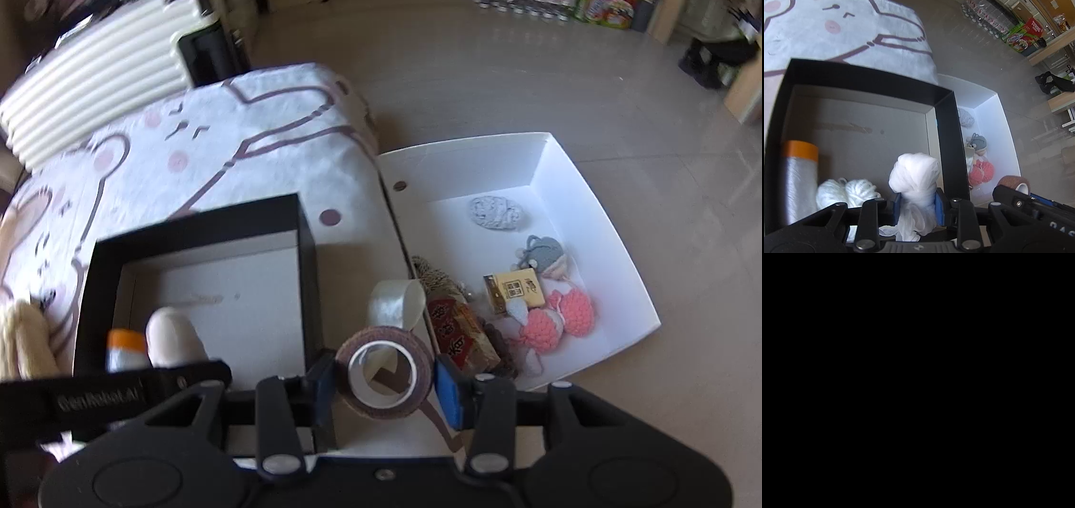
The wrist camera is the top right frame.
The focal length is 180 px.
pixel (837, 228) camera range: 7 cm
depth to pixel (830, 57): 24 cm
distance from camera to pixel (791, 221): 11 cm
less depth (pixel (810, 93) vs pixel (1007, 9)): pixel (810, 93)
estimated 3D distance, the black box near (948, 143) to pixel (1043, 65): 233 cm
